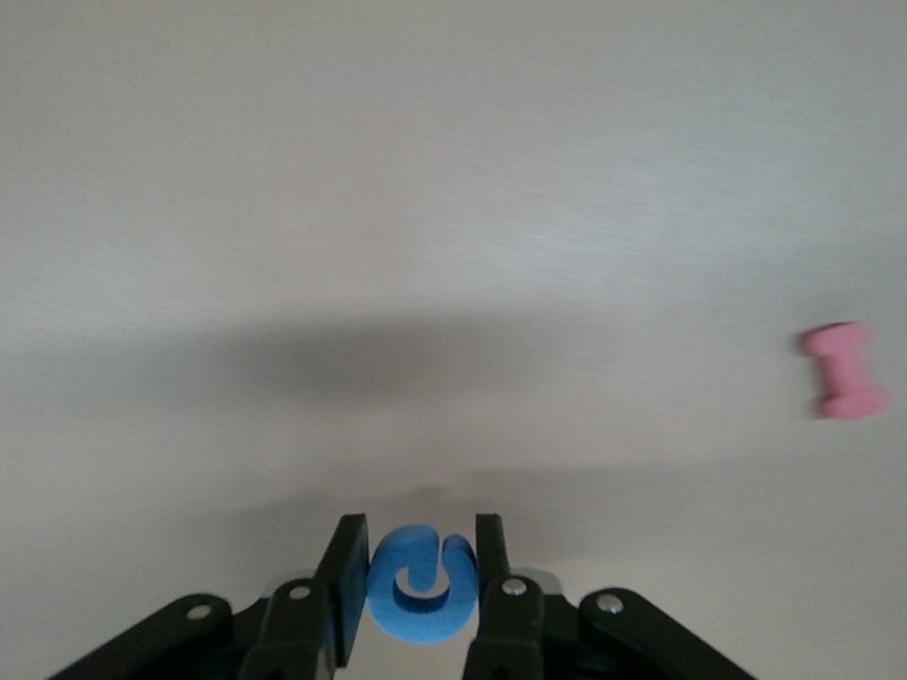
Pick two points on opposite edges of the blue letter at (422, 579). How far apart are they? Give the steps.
True size ≈ 3.0 cm
Opposite edges: (422, 524), (422, 643)
Apparent size = 643 - 524 = 119 px
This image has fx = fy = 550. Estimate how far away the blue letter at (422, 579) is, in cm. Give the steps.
Distance = focal length · true size / apparent size = 550 · 3.0 / 119 = 13.9 cm
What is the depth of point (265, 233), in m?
0.184
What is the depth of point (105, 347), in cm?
18.9
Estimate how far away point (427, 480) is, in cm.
18.9
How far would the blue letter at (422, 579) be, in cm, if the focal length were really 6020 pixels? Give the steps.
Distance = focal length · true size / apparent size = 6020 · 3.0 / 119 = 151.8 cm
